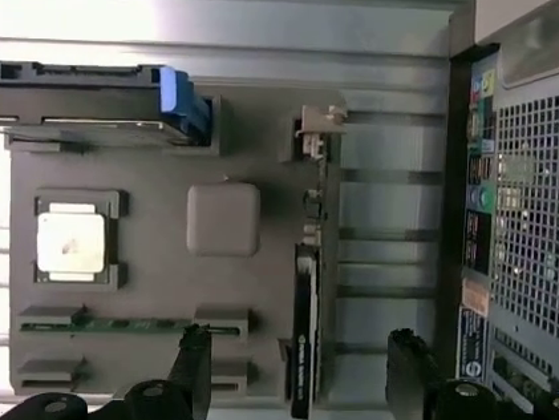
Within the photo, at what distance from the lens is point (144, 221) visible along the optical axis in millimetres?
349

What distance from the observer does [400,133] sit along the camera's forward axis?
35.6cm

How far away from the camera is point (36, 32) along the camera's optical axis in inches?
13.45

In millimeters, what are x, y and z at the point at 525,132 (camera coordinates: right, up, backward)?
(130, 41, -274)

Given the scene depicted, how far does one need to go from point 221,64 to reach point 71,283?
0.571 feet

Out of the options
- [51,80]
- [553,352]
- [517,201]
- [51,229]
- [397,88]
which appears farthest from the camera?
[397,88]

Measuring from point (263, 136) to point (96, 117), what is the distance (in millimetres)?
165

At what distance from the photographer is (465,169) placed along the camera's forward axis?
0.340m

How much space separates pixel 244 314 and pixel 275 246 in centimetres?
4.9

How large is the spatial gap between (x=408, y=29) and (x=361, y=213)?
0.129 meters

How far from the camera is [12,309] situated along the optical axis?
13.75 inches

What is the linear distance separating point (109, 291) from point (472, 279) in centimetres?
23.6

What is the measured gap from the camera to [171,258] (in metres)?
0.352

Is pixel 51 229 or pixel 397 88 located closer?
pixel 51 229

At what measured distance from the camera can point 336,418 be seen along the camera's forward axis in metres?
0.373

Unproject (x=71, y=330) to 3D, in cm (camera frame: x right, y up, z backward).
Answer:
(-12.9, -7.4, -32.5)

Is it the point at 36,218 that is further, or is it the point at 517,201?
the point at 36,218

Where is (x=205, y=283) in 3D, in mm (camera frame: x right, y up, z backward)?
(-50, -49, -355)

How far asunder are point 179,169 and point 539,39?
8.84 inches

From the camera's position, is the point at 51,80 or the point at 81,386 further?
the point at 81,386

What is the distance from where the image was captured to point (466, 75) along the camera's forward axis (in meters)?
0.335

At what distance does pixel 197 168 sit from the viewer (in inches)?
13.64

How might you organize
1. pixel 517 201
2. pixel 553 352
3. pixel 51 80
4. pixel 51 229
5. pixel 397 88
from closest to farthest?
pixel 51 80 < pixel 553 352 < pixel 517 201 < pixel 51 229 < pixel 397 88
